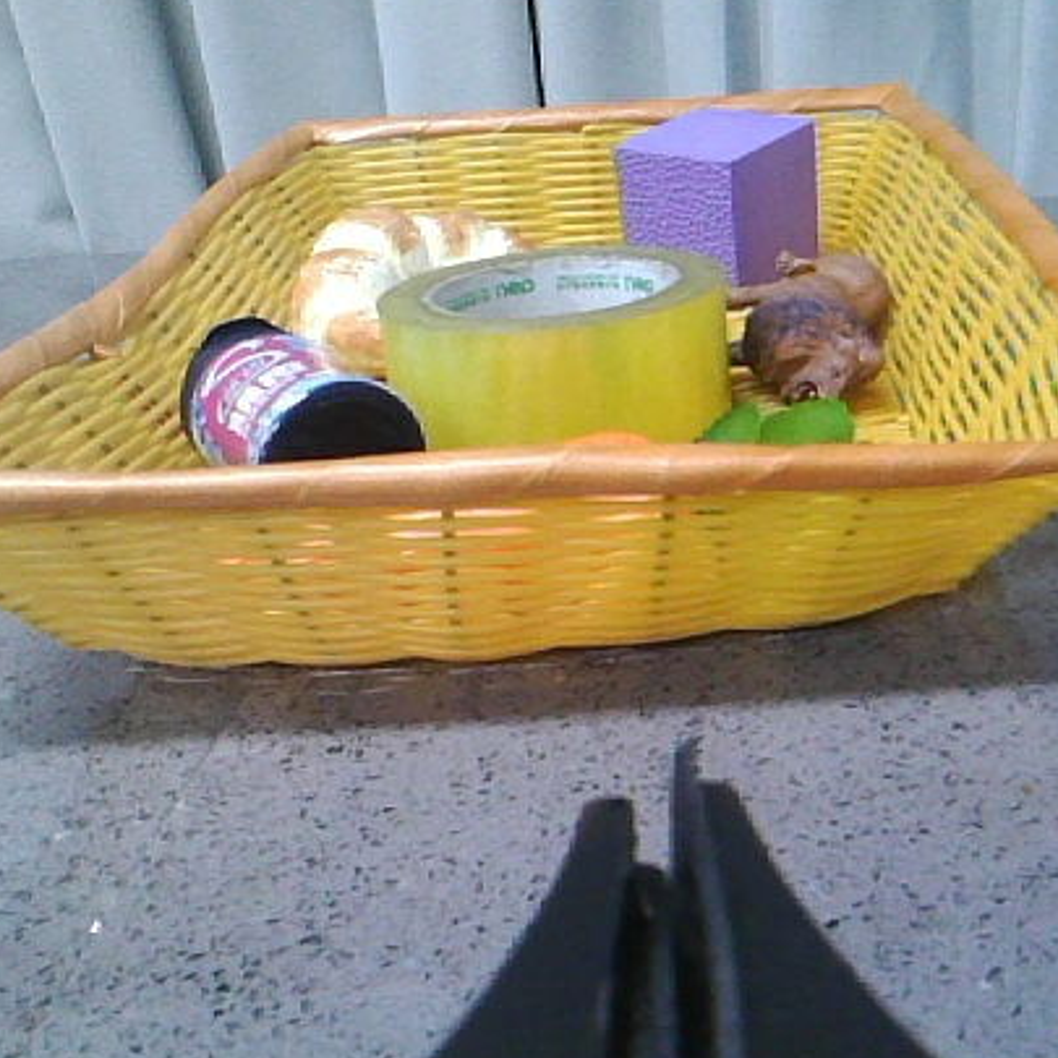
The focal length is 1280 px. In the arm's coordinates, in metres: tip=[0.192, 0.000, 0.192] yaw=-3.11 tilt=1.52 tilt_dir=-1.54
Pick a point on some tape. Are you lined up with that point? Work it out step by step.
Tape: at (557, 343)
Spot straight below the gripper: below the picture
Offset right in the picture ≈ -0.029 m
Offset up in the picture ≈ 0.258 m
Picture right, in the arm's axes = (cos(yaw), sin(yaw)) = (cos(-3.11), sin(-3.11)) = (-1.000, -0.032)
Picture up, in the arm's axes = (-sin(yaw), cos(yaw)) = (0.032, -1.000)
Move = offset right · picture right + offset up · picture up = -0.029 · (-1.000, -0.032) + 0.258 · (0.032, -1.000) = (0.037, -0.257) m
Target = tip + move = (0.192, 0.000) + (0.037, -0.257) = (0.229, -0.257) m
Distance to move = √(0.037² + (-0.257)²) = 0.260 m
Lined up (within 0.02 m)? 0.260 ≥ 0.02, so no
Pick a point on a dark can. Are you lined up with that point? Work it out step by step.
Dark can: at (280, 400)
Spot straight below the gripper: below the picture
Offset right in the picture ≈ -0.100 m
Offset up in the picture ≈ 0.228 m
Picture right, in the arm's axes = (cos(yaw), sin(yaw)) = (cos(-3.11), sin(-3.11)) = (-1.000, -0.032)
Picture up, in the arm's axes = (-sin(yaw), cos(yaw)) = (0.032, -1.000)
Move = offset right · picture right + offset up · picture up = -0.100 · (-1.000, -0.032) + 0.228 · (0.032, -1.000) = (0.107, -0.225) m
Target = tip + move = (0.192, 0.000) + (0.107, -0.225) = (0.299, -0.225) m
Distance to move = √(0.107² + (-0.225)²) = 0.249 m
Lined up (within 0.02 m)? 0.249 ≥ 0.02, so no
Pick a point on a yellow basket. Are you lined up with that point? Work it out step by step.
Yellow basket: at (466, 555)
Spot straight below the gripper: below the picture
Offset right in the picture ≈ -0.043 m
Offset up in the picture ≈ 0.149 m
Picture right, in the arm's axes = (cos(yaw), sin(yaw)) = (cos(-3.11), sin(-3.11)) = (-1.000, -0.032)
Picture up, in the arm's axes = (-sin(yaw), cos(yaw)) = (0.032, -1.000)
Move = offset right · picture right + offset up · picture up = -0.043 · (-1.000, -0.032) + 0.149 · (0.032, -1.000) = (0.048, -0.148) m
Target = tip + move = (0.192, 0.000) + (0.048, -0.148) = (0.240, -0.148) m
Distance to move = √(0.048² + (-0.148)²) = 0.156 m
Lined up (within 0.02 m)? 0.156 ≥ 0.02, so no
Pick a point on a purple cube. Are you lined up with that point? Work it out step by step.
Purple cube: at (722, 189)
Spot straight below the gripper: below the picture
Offset right in the picture ≈ 0.027 m
Offset up in the picture ≈ 0.413 m
Picture right, in the arm's axes = (cos(yaw), sin(yaw)) = (cos(-3.11), sin(-3.11)) = (-1.000, -0.032)
Picture up, in the arm's axes = (-sin(yaw), cos(yaw)) = (0.032, -1.000)
Move = offset right · picture right + offset up · picture up = 0.027 · (-1.000, -0.032) + 0.413 · (0.032, -1.000) = (-0.014, -0.414) m
Target = tip + move = (0.192, 0.000) + (-0.014, -0.414) = (0.178, -0.414) m
Distance to move = √((-0.014)² + (-0.414)²) = 0.414 m
Lined up (within 0.02 m)? 0.414 ≥ 0.02, so no
